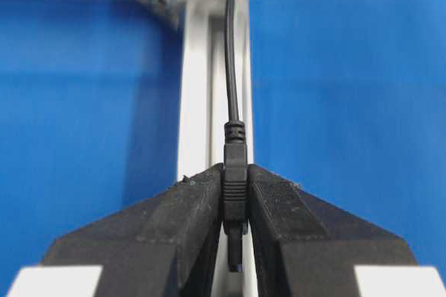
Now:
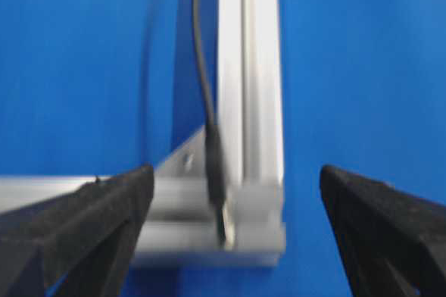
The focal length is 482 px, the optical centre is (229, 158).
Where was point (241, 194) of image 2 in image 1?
out of view
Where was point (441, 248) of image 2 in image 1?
on the gripper
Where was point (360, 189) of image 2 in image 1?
on the gripper
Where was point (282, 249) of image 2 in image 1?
out of view
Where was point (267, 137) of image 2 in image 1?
out of view
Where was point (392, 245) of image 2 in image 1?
on the gripper
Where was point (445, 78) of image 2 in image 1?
out of view
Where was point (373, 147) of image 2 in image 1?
out of view
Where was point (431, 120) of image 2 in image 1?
out of view
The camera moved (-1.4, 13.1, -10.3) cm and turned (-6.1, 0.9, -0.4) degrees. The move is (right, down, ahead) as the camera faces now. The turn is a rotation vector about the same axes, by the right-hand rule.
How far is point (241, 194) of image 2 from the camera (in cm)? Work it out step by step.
In image 1: out of view, so can't triangulate
Depth ≈ 21.3 cm
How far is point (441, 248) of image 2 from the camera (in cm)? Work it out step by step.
In image 1: it moves with the camera, so can't triangulate
Depth ≈ 8.0 cm
